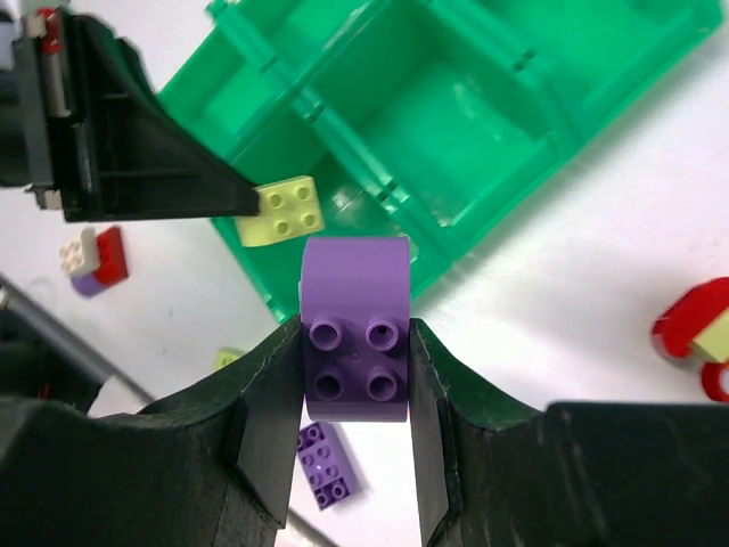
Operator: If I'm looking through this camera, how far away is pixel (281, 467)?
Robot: approximately 10.5 centimeters
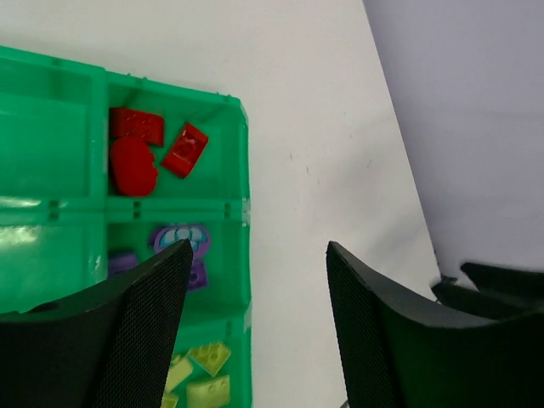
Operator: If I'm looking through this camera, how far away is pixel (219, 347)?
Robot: approximately 38.5 centimeters
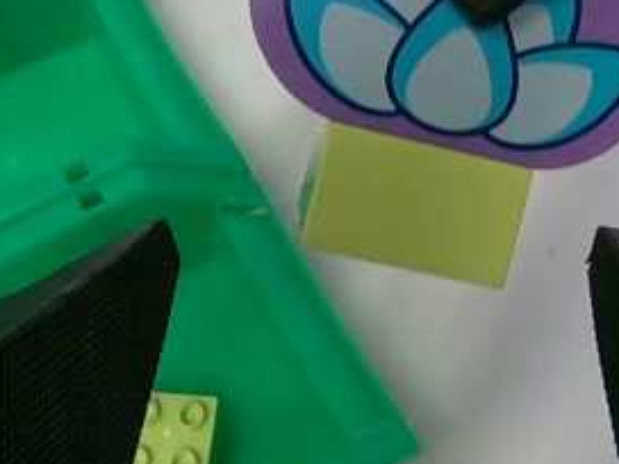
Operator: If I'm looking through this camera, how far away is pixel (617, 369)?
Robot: approximately 13.1 centimeters
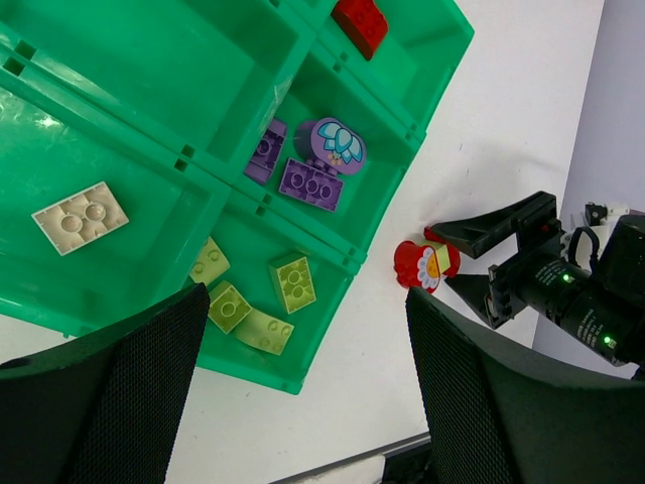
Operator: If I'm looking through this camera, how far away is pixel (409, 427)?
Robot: approximately 54.2 centimeters
